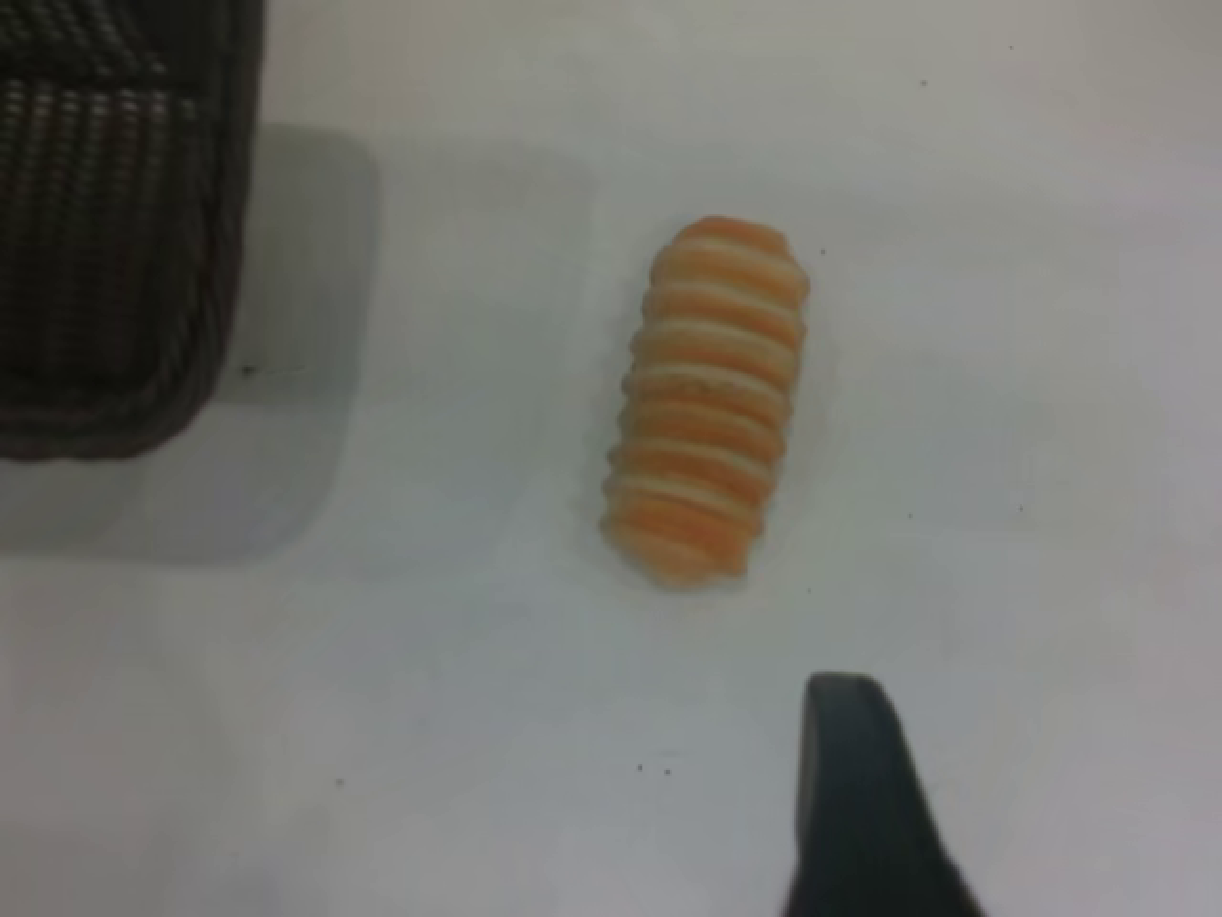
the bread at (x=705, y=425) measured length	14.5 cm
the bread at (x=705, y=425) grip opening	6.3 cm
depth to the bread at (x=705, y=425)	41.2 cm
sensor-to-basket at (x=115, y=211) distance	48.4 cm
